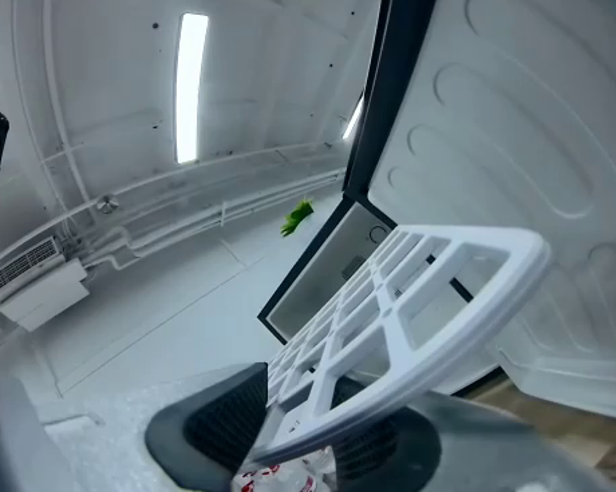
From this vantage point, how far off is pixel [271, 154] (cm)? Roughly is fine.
355 centimetres, roughly.
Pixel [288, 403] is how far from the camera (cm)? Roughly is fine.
Pixel [288, 403] sits about 9 centimetres away.
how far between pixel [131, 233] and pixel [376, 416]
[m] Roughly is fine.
2.87 metres
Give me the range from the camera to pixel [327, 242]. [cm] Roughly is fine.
39 centimetres or so.
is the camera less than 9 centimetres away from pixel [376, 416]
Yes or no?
yes
